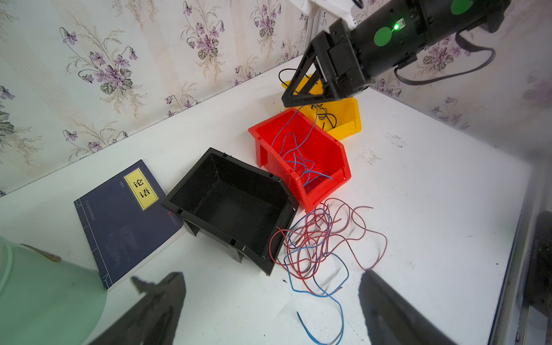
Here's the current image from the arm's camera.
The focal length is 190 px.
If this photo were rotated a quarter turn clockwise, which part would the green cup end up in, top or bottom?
top

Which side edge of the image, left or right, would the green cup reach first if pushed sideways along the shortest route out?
left

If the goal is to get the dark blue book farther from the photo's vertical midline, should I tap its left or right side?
right

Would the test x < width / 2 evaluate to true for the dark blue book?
yes

